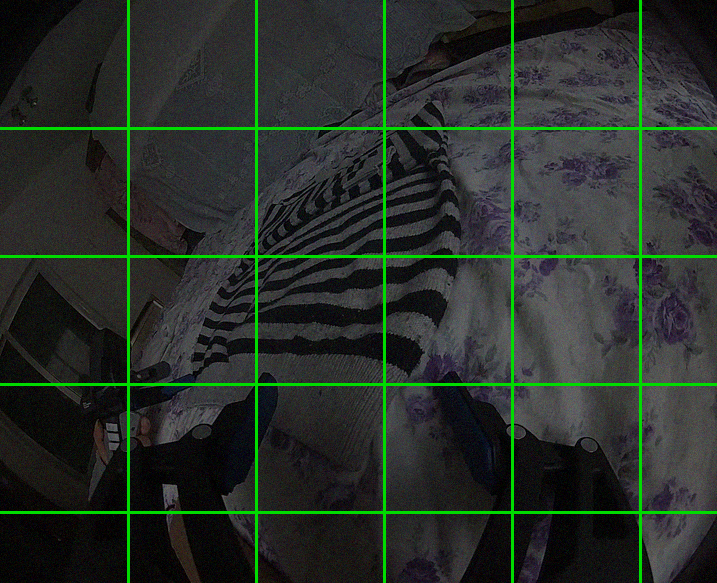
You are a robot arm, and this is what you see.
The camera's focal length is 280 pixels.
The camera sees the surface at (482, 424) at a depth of 76 mm.
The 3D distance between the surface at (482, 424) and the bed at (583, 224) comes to 112 mm.
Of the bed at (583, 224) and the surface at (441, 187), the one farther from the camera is the surface at (441, 187).
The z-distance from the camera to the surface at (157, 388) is 306 mm.
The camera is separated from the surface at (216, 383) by 248 mm.
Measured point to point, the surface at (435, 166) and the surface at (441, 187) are 46 mm apart.
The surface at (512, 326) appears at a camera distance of 106 mm.
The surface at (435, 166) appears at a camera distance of 216 mm.
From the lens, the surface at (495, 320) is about 113 mm away.
